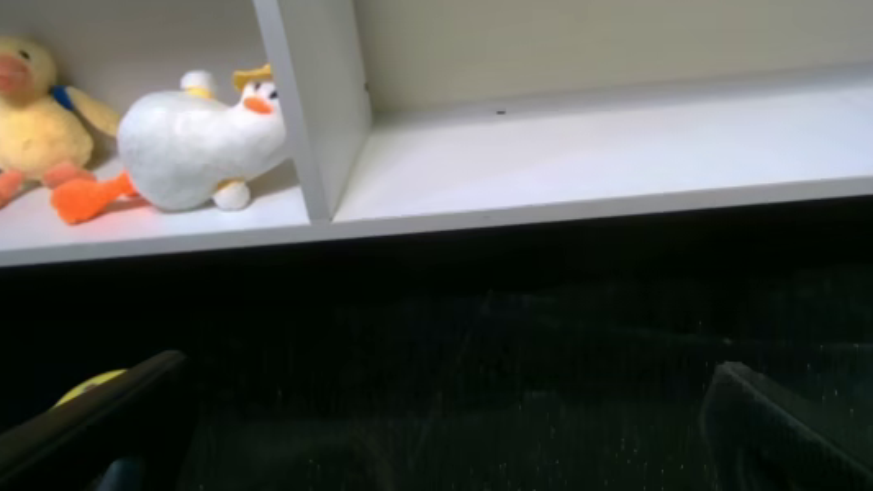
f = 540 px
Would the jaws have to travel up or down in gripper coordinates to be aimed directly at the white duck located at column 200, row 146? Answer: down
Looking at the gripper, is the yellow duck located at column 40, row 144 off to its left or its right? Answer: left
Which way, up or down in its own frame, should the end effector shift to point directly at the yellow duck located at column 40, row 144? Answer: down
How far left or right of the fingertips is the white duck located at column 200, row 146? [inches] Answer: left 6.0 inches
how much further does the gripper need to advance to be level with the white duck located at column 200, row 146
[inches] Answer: 8.7 inches
